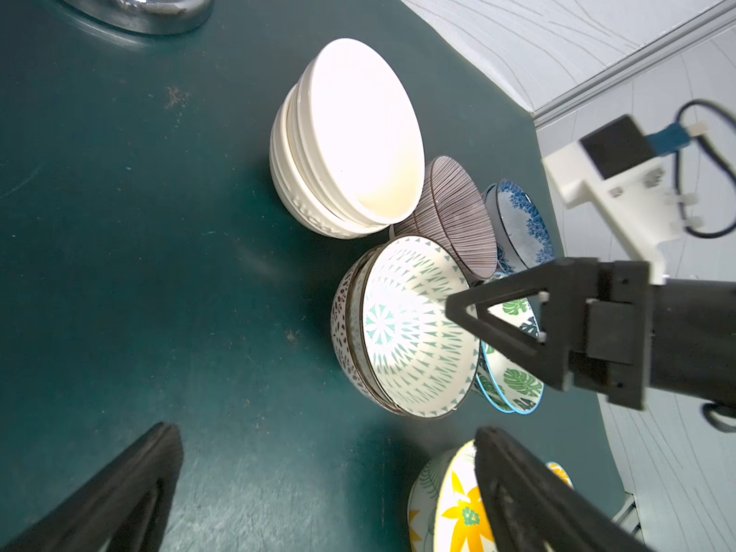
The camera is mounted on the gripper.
Exercise: find the lateral displacement from the fingertips to the blue-and-white bowl at (x=520, y=223).
(1) right: 9.1 inches
(2) left: 9.1 inches
1
From the fingertips, how far forward (along the gripper axis) is the blue-and-white bowl at (x=520, y=223)?
(1) 23.4 inches
(2) 5.7 inches
(3) 47.3 inches
(4) 11.5 inches
4
How far ahead along the tool axis is the matching bowl at (x=337, y=330) from the TCP?
(1) 1.0 inches
(2) 4.2 inches
(3) 1.6 inches
(4) 2.6 inches
2
